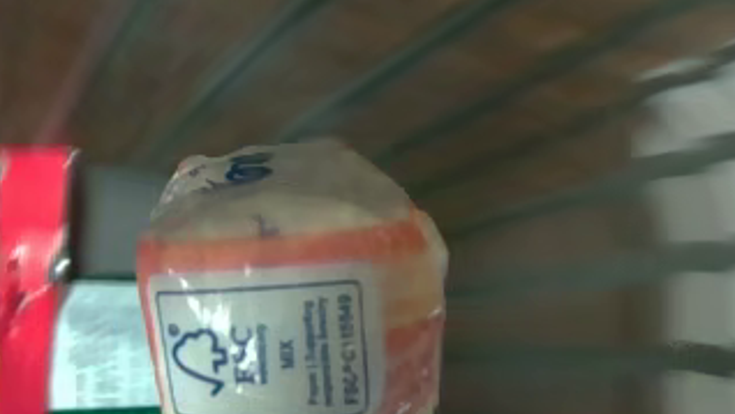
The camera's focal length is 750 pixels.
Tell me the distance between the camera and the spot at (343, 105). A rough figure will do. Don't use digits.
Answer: twenty-five centimetres
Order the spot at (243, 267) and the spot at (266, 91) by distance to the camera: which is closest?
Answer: the spot at (243, 267)
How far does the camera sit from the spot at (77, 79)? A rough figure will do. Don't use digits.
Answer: twenty-two centimetres
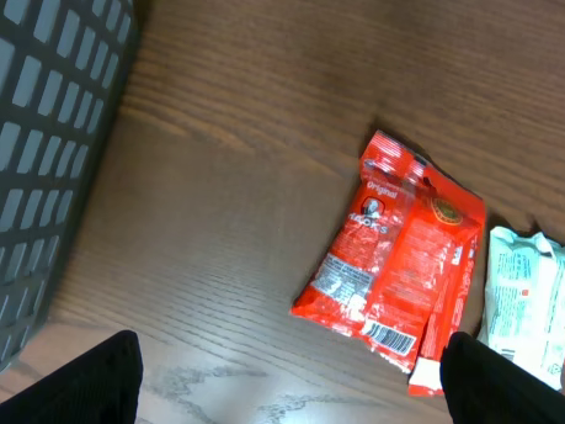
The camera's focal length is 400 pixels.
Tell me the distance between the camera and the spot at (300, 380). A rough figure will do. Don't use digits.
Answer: thirty-five centimetres
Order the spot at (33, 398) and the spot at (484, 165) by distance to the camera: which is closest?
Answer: the spot at (33, 398)
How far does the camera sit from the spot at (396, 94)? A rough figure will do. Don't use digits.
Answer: thirty-four centimetres
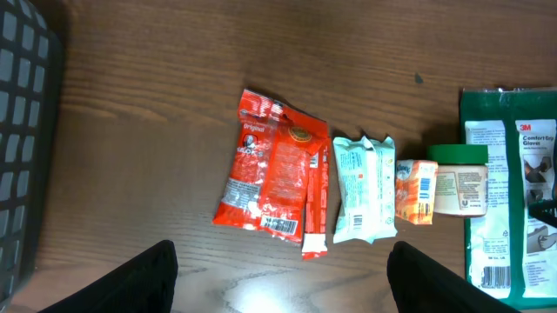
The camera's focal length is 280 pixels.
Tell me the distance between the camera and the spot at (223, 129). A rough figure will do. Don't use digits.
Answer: thirty-six centimetres
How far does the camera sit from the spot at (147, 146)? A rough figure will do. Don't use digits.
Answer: thirty-five centimetres
